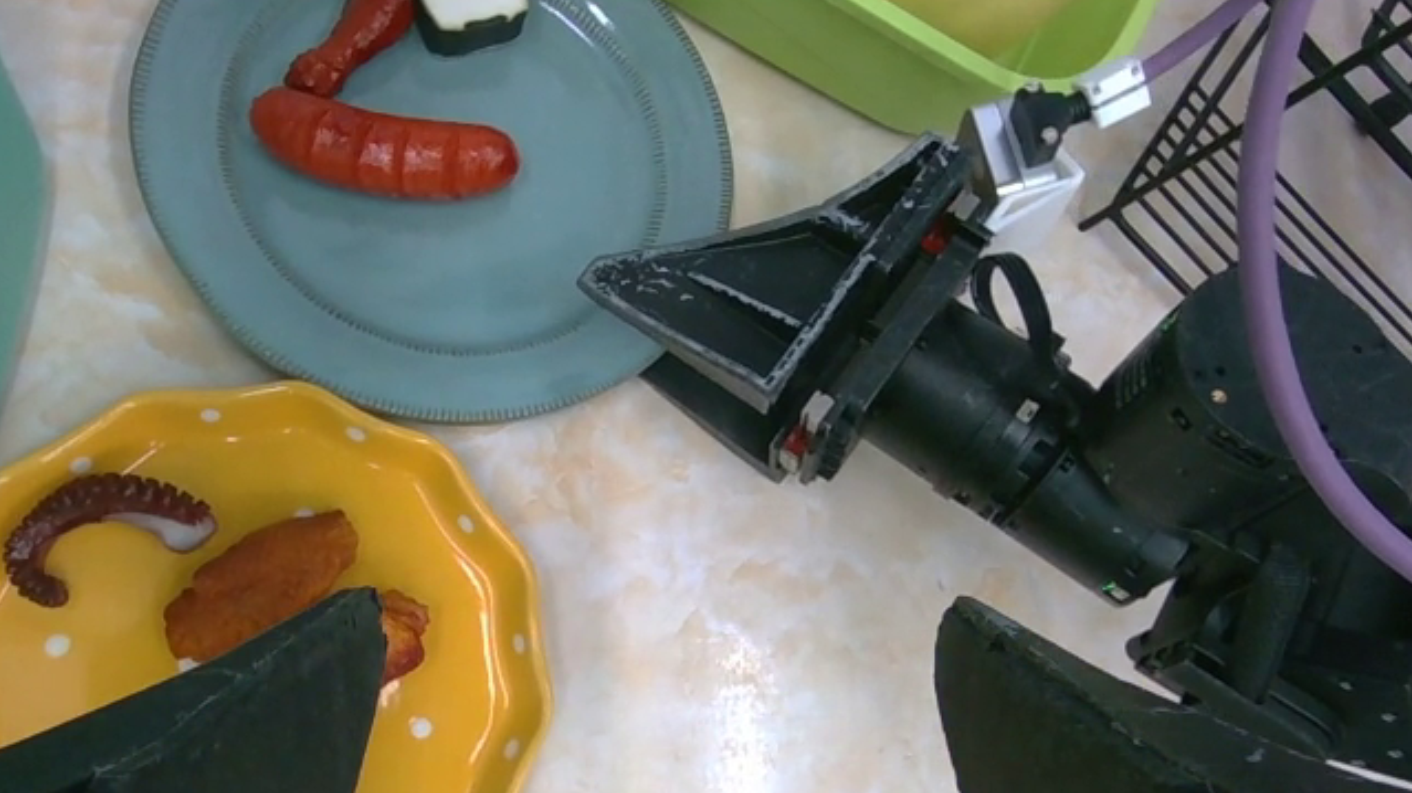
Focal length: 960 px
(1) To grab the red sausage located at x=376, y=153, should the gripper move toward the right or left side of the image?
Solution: left
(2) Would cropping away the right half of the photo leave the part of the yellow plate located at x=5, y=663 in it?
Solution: yes
